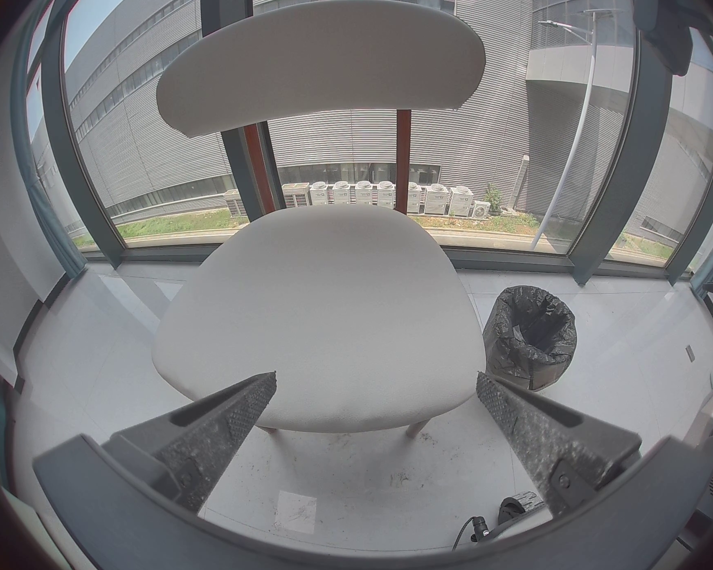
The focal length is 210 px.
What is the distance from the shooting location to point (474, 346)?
200 mm

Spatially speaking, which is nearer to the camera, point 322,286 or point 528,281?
point 322,286

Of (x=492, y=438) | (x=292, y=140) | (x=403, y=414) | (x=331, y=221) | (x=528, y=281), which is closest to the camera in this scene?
(x=403, y=414)

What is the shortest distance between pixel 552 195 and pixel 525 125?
33.4cm

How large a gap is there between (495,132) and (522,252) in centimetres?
59.6

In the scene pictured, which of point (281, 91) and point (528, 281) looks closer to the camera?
point (281, 91)

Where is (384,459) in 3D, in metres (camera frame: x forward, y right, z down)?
(0.449, 0.066, 0.446)

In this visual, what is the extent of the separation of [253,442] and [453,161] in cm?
107.4

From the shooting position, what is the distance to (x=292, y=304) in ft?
0.792

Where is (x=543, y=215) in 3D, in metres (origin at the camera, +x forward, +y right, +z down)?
(0.696, 0.809, -0.296)

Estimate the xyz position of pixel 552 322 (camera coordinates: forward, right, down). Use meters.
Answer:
(0.425, 0.514, 0.105)

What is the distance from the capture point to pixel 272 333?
0.220 m

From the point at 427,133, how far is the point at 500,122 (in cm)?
25.8

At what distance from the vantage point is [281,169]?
0.718 meters

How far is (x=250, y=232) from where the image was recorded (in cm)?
34.3

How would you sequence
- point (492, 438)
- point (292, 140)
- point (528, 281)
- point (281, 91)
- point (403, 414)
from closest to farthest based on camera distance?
1. point (403, 414)
2. point (281, 91)
3. point (492, 438)
4. point (292, 140)
5. point (528, 281)

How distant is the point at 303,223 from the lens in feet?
1.131

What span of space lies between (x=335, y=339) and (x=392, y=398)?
79 millimetres

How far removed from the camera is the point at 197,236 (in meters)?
0.992

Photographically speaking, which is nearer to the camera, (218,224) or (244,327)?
(244,327)

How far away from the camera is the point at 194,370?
0.191 metres

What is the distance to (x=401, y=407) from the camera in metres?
0.173

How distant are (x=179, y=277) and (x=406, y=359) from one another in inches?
48.72
